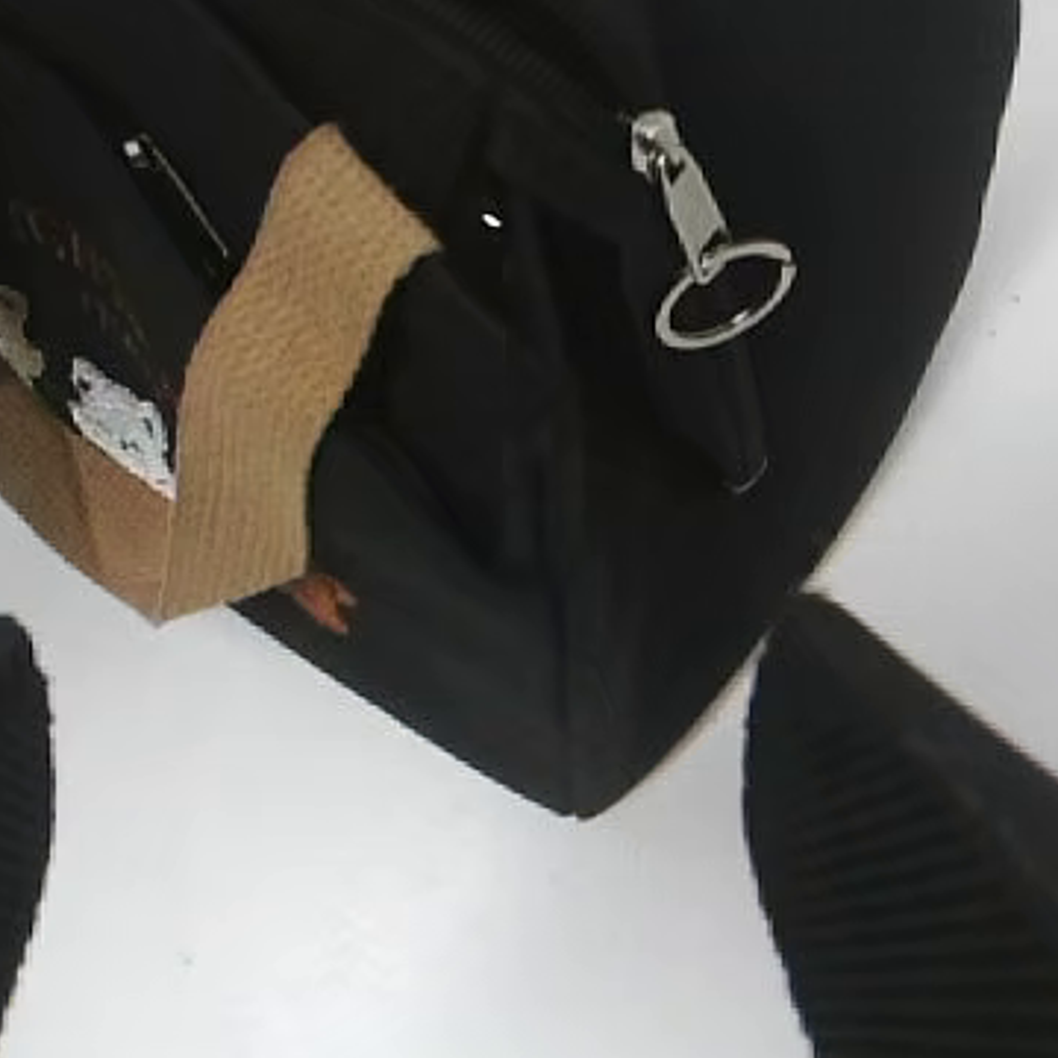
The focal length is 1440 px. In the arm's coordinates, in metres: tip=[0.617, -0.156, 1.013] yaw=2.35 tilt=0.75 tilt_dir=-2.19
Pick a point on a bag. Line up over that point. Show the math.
Bag: at (880, 101)
Where the gripper would land: (544, 833)
Error right in the picture ≈ 0.064 m
Error up in the picture ≈ 0.102 m
Picture right, in the arm's axes = (cos(yaw), sin(yaw)) = (cos(2.35), sin(2.35)) = (-0.703, 0.711)
Picture up, in the arm's axes = (-sin(yaw), cos(yaw)) = (-0.711, -0.703)
Move = error right × picture right + error up × picture up = 0.064 × (-0.703, 0.711) + 0.102 × (-0.711, -0.703) = (-0.118, -0.026) m
Target = tip + move = (0.617, -0.156) + (-0.118, -0.026) = (0.499, -0.182) m
Length of the move = √((-0.118)² + (-0.026)²) = 0.121 m
Lined up to begin with (within 0.02 m)? 0.121 ≥ 0.02, so no
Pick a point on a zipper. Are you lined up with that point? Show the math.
Zipper: at (703, 254)
Where the gripper would land: (544, 833)
Error right in the picture ≈ 0.036 m
Error up in the picture ≈ 0.082 m
Picture right, in the arm's axes = (cos(yaw), sin(yaw)) = (cos(2.35), sin(2.35)) = (-0.703, 0.711)
Picture up, in the arm's axes = (-sin(yaw), cos(yaw)) = (-0.711, -0.703)
Move = error right × picture right + error up × picture up = 0.036 × (-0.703, 0.711) + 0.082 × (-0.711, -0.703) = (-0.084, -0.032) m
Target = tip + move = (0.617, -0.156) + (-0.084, -0.032) = (0.533, -0.188) m
Length of the move = √((-0.084)² + (-0.032)²) = 0.090 m
Lined up (within 0.02 m)? 0.090 ≥ 0.02, so no
